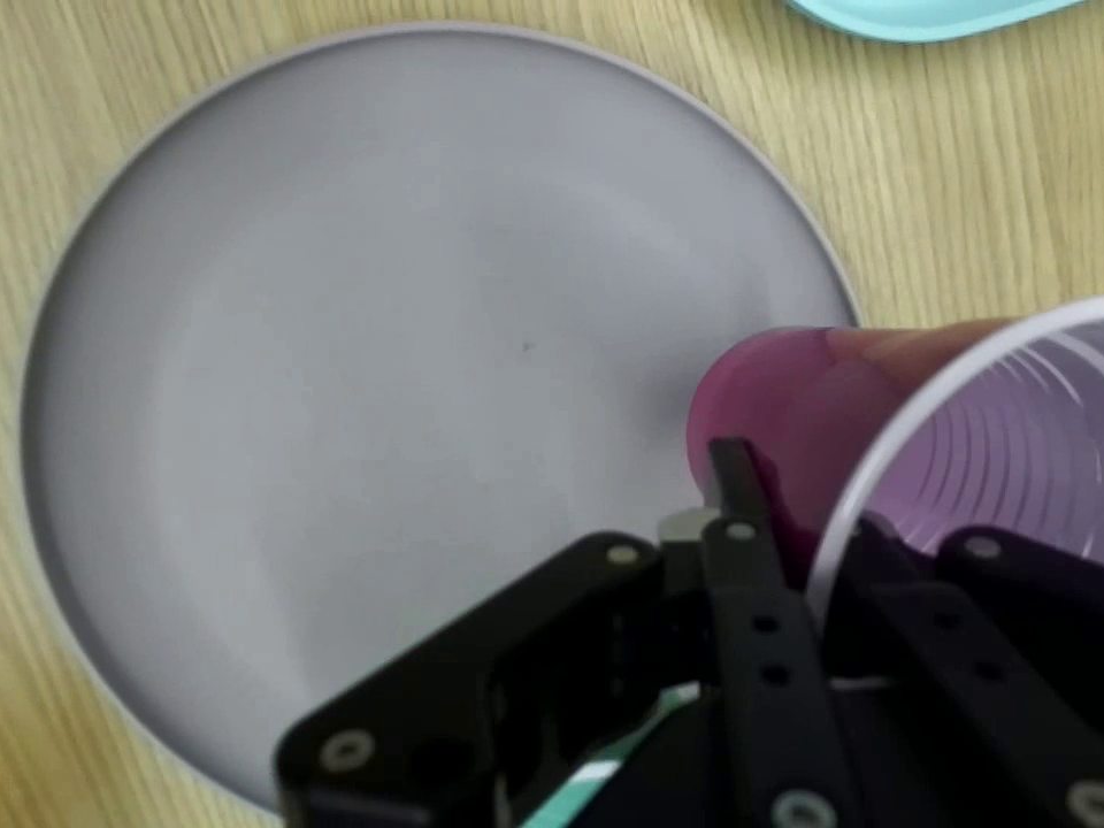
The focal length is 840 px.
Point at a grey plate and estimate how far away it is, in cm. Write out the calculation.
Pixel: (420, 268)
Endpoints: (51, 586), (709, 112)
Apparent span = sqrt((709 - 51)^2 + (586 - 112)^2) = 811 px
Physical span ≈ 25.2 cm
Distance from the camera = focal length * physical span / apparent span = 840 * 25.2 / 811 = 26.1 cm
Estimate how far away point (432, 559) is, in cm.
27.9
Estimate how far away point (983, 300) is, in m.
0.279
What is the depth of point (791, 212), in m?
0.266
